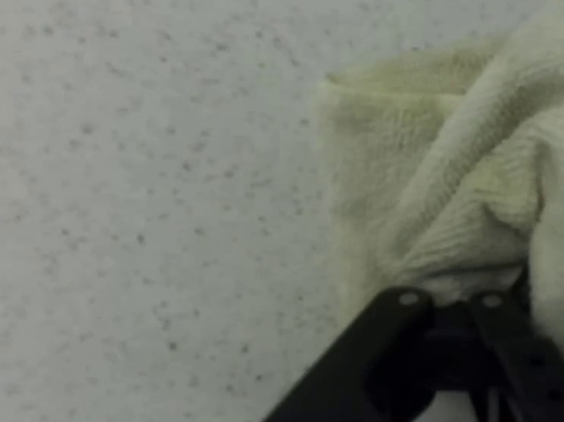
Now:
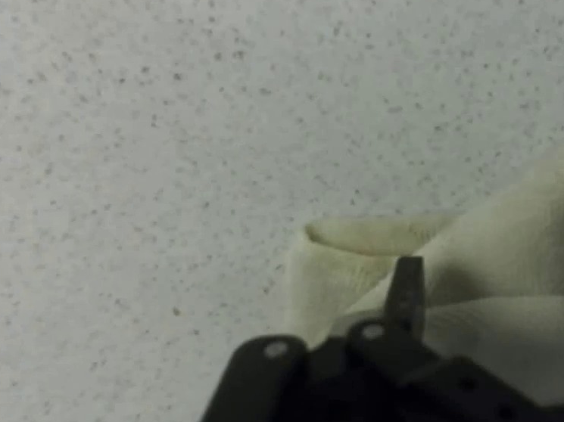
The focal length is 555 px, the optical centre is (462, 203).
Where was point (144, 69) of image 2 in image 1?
out of view
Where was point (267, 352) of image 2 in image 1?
on the gripper
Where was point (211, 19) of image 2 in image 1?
out of view
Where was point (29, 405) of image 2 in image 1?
out of view
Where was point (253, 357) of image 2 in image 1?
on the gripper
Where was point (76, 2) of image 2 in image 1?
out of view
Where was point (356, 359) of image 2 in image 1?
on the gripper
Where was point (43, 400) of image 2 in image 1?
out of view
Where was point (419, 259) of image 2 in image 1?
on the gripper
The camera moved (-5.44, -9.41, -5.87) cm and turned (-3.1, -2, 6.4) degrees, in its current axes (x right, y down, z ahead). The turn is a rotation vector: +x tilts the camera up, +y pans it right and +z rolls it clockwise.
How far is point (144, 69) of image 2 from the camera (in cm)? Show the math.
In image 1: out of view, so can't triangulate
Estimated depth: about 17.8 cm
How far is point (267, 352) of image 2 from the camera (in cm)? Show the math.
In image 1: it moves with the camera, so can't triangulate
Estimated depth: about 10.6 cm
